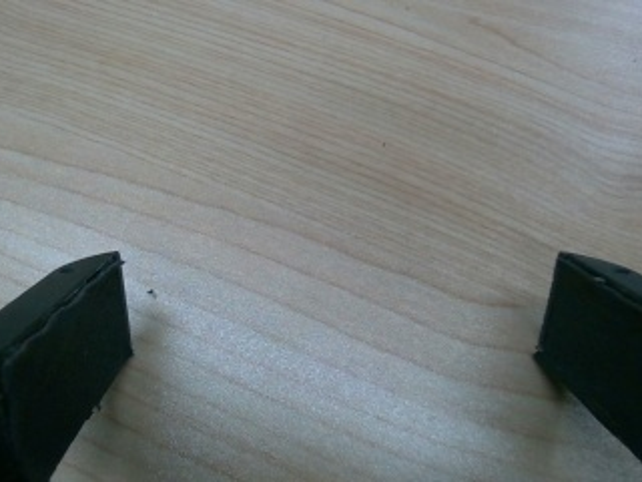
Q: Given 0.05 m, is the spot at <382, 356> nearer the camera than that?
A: no
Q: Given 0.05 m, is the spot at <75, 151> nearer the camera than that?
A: no
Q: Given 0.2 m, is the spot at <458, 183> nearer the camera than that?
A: yes
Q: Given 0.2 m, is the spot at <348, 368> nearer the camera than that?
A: yes
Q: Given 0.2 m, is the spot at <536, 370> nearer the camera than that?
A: yes
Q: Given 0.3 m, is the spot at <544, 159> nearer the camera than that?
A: yes
